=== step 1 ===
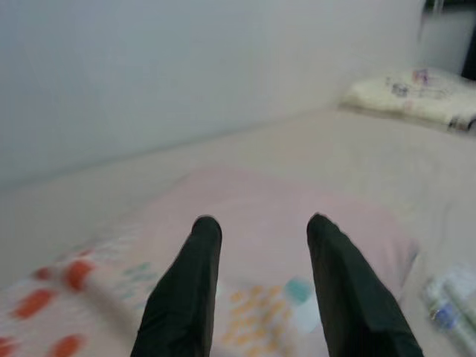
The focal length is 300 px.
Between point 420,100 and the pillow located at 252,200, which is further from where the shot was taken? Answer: point 420,100
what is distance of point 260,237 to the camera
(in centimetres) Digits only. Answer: 28.7
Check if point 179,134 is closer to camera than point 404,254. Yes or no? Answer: no
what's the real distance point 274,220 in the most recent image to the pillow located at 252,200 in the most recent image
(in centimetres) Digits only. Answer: 4.2
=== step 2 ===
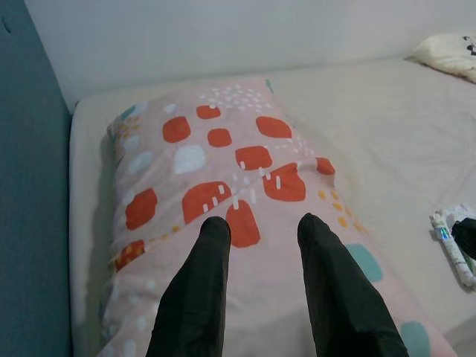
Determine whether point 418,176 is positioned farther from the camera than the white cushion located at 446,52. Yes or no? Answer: no
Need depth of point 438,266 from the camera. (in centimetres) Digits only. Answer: 49.1
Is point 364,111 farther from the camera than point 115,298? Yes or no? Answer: yes
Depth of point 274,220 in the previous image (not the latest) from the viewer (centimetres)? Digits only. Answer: 30.8
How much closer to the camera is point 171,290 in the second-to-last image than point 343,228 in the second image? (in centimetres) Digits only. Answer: 31.2
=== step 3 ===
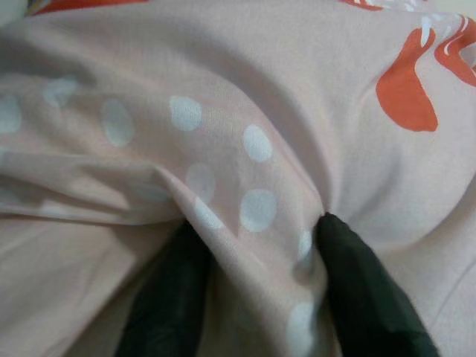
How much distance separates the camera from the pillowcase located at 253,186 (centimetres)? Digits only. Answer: 8.2
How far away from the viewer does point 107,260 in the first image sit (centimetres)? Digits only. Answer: 28.1
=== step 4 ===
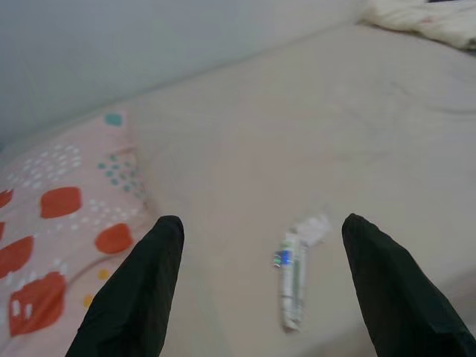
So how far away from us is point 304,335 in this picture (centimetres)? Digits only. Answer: 40.5
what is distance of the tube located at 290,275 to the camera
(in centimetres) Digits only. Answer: 44.8
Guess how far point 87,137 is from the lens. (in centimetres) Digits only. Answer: 57.0
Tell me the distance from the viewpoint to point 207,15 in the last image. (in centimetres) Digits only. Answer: 90.0
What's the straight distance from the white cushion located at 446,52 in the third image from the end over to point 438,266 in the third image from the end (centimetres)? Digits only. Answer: 89.9
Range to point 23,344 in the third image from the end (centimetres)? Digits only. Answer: 30.4
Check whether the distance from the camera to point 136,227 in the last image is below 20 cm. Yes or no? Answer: no
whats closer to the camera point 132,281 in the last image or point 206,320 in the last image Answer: point 132,281 in the last image
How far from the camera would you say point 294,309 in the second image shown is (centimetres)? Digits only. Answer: 31.3
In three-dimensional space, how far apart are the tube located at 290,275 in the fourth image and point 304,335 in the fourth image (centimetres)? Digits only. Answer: 8.1
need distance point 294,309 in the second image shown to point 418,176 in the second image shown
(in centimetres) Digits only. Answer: 48.1
